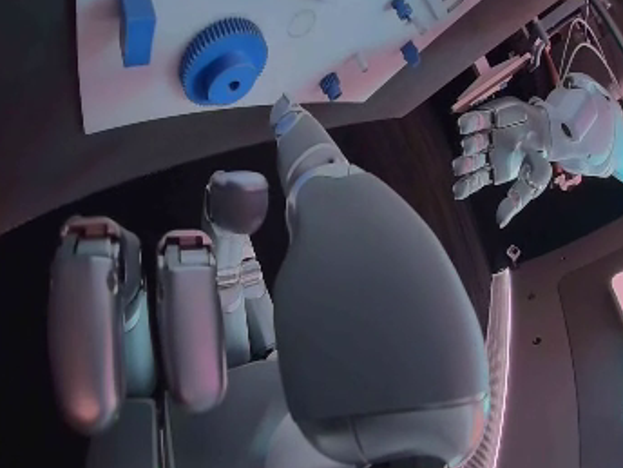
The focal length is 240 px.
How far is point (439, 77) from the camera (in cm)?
49.3
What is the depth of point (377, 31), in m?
0.210
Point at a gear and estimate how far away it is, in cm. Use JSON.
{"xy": [223, 60], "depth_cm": 13.1}
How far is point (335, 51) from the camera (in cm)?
21.3
